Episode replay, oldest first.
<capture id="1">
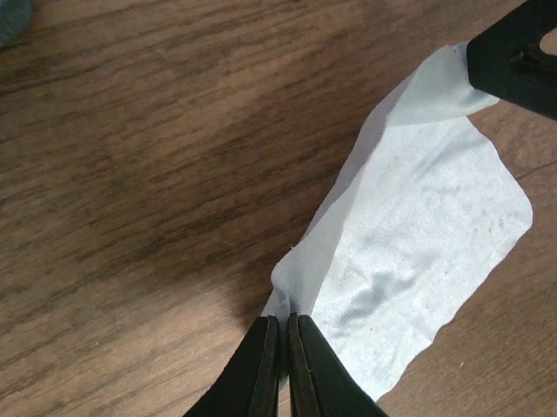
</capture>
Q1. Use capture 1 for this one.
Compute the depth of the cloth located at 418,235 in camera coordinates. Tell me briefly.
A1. About 0.149 m from the camera.

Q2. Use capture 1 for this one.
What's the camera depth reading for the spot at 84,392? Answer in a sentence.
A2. The spot at 84,392 sits about 0.124 m away.

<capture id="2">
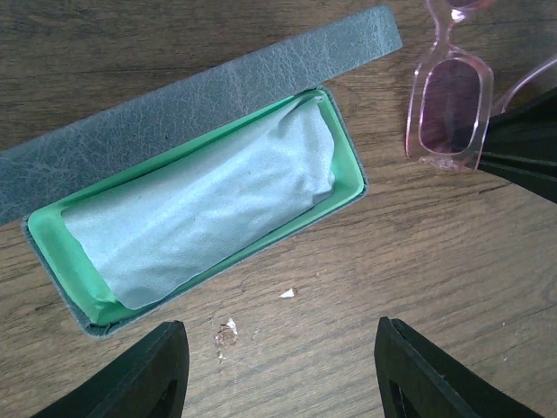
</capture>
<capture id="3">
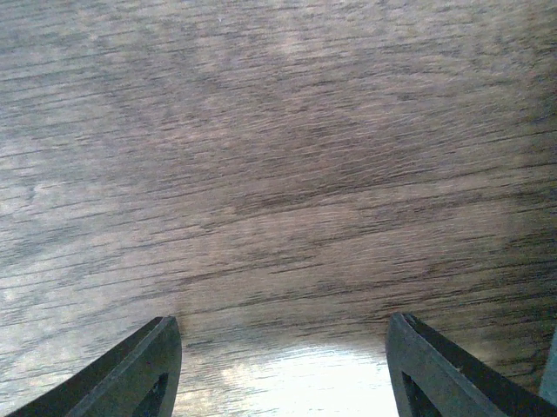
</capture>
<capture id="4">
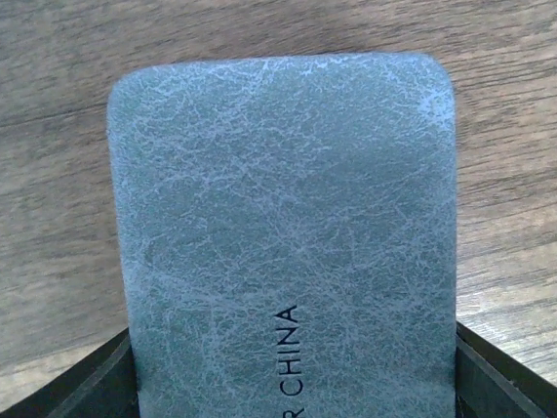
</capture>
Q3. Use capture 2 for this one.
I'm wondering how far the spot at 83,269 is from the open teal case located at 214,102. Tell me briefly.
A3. Straight line: 0.115 m.

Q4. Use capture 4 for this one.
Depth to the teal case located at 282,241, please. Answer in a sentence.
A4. The depth is 0.070 m.

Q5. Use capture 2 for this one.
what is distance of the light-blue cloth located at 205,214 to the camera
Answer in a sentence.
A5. I'd estimate 0.185 m.

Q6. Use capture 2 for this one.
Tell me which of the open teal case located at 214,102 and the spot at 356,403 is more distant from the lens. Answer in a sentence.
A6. The spot at 356,403 is farther.

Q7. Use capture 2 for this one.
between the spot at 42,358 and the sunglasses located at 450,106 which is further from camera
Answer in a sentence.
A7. The sunglasses located at 450,106 are farther.

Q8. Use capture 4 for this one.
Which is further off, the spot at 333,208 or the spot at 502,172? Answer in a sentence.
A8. The spot at 502,172 is more distant.

